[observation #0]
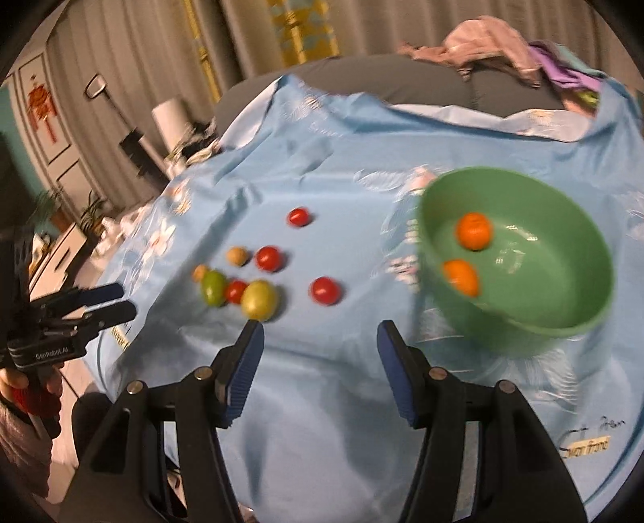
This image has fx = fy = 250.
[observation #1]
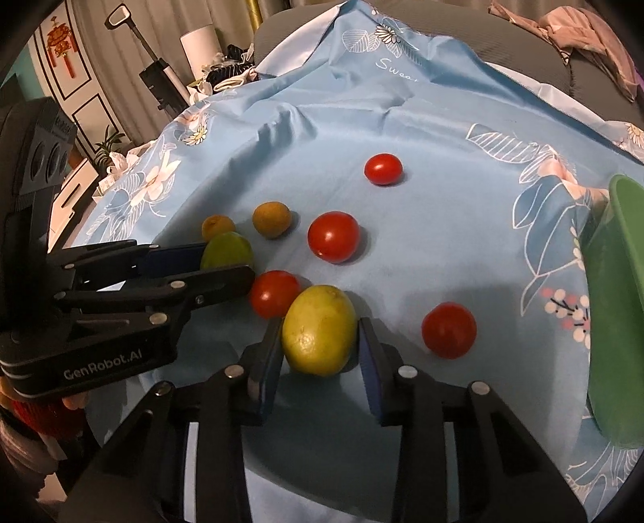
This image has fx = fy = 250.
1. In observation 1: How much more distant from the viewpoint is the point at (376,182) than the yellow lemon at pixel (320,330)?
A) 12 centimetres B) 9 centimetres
B) 9 centimetres
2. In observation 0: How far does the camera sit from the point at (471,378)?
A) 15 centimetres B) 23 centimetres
A) 15 centimetres
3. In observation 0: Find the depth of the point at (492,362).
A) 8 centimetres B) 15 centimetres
B) 15 centimetres
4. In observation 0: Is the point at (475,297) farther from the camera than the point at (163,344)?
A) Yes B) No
B) No
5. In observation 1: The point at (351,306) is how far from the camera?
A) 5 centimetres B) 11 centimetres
B) 11 centimetres
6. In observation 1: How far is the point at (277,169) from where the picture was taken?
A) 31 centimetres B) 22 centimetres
B) 22 centimetres
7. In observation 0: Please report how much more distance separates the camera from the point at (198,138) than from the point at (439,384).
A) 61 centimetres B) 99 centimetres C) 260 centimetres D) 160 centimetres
A) 61 centimetres
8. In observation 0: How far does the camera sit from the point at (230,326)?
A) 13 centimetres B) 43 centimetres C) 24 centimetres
C) 24 centimetres
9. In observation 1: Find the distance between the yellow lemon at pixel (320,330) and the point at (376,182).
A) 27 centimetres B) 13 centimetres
B) 13 centimetres
